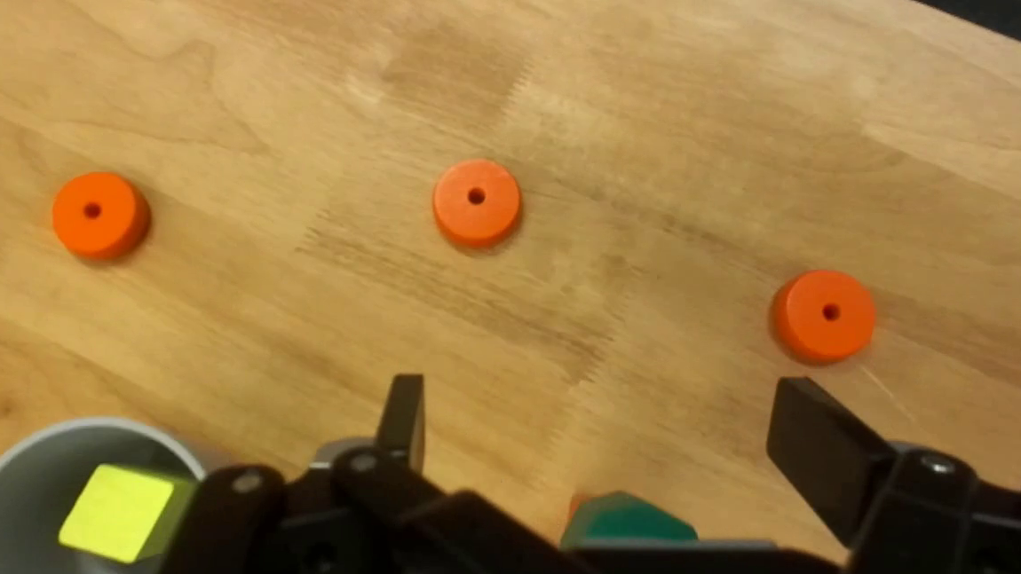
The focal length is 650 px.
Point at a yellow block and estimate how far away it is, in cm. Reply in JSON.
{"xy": [130, 504], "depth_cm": 22.0}
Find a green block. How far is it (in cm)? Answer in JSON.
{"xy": [612, 517], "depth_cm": 18.7}
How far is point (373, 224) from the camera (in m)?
0.276
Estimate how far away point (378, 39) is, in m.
0.292
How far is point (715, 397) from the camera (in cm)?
26.1
